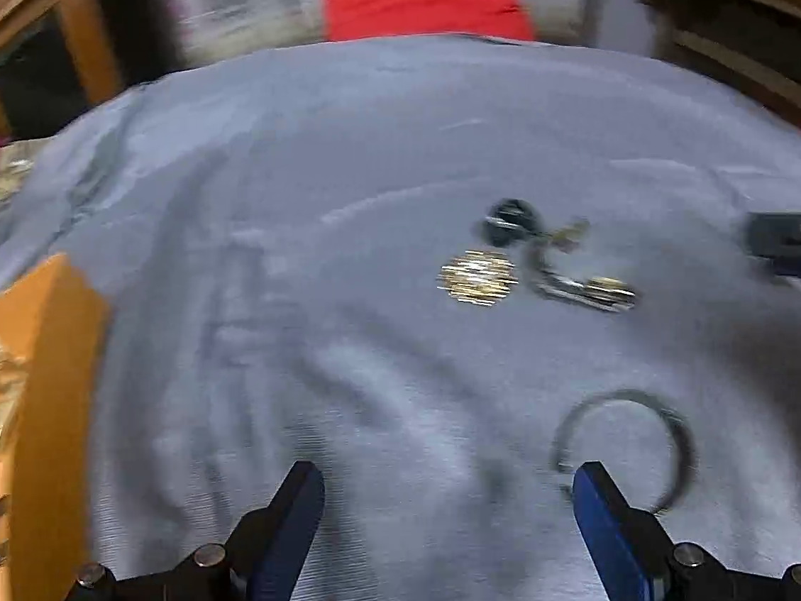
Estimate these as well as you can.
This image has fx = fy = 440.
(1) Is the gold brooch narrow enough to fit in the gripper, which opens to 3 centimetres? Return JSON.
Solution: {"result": false}
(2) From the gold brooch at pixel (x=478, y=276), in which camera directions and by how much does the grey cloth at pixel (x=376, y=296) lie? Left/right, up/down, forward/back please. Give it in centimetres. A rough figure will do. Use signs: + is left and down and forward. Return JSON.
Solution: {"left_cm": 6, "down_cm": 1, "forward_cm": 1}
